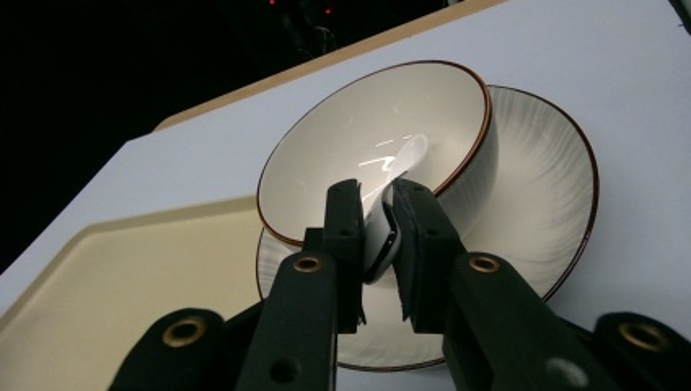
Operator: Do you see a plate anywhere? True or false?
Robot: True.
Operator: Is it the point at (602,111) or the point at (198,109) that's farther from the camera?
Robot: point at (198,109)
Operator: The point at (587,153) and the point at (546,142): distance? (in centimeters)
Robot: 3.0
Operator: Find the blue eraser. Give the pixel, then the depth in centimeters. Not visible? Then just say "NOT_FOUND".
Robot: NOT_FOUND
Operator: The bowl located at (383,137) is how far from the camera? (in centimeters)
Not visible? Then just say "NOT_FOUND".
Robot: 19.8
